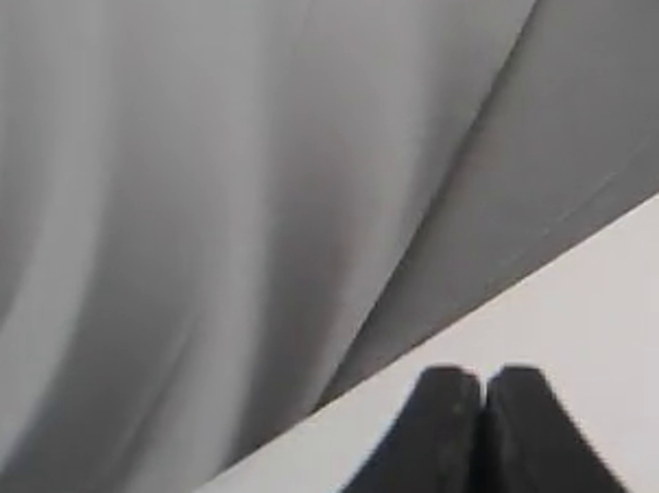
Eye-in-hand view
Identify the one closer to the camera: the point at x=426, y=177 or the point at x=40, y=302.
The point at x=426, y=177
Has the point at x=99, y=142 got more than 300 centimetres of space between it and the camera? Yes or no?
No
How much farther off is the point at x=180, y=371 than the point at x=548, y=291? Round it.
52 centimetres
